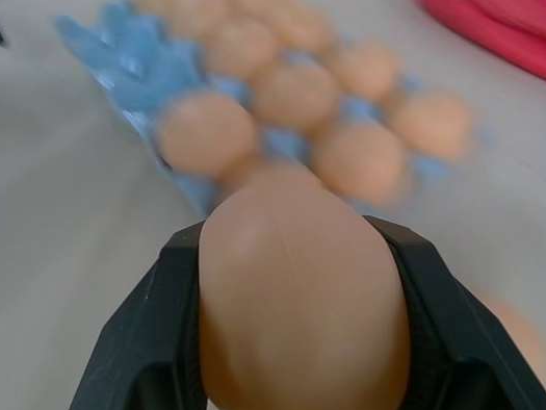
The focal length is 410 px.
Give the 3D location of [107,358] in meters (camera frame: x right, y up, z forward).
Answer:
(-0.023, -0.021, 0.056)

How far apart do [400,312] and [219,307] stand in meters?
0.03

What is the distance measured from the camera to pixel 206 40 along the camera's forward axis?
228 mm

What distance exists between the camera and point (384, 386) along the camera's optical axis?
0.207 feet

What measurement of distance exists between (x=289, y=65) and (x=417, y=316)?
0.576ft

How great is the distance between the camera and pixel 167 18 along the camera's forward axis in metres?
0.25

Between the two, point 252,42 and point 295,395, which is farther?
point 252,42

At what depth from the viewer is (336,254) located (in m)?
0.07

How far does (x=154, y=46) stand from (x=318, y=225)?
0.20 meters

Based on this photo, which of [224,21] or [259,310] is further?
[224,21]

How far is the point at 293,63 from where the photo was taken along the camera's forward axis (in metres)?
0.21

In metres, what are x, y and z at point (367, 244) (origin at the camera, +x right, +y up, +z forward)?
(0.016, -0.007, 0.069)

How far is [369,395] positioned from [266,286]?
0.074ft

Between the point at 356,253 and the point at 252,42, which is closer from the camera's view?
the point at 356,253

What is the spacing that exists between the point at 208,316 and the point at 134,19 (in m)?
0.24

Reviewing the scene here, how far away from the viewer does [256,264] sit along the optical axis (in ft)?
0.21

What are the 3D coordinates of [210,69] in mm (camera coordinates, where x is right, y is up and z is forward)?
(-33, 73, 218)

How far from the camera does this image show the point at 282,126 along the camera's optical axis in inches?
7.61

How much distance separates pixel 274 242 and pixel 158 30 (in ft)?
0.72

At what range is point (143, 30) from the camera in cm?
23.7

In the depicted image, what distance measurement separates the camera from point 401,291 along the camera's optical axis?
0.07 metres
